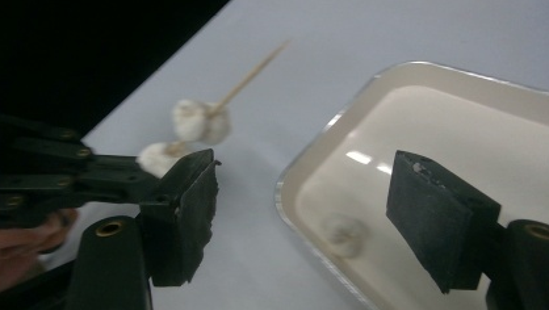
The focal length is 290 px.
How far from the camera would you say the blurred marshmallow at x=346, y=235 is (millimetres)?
Approximately 174 mm
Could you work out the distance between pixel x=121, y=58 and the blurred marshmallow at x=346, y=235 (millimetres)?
Approximately 628 mm
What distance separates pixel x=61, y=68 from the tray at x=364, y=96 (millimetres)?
Approximately 638 mm
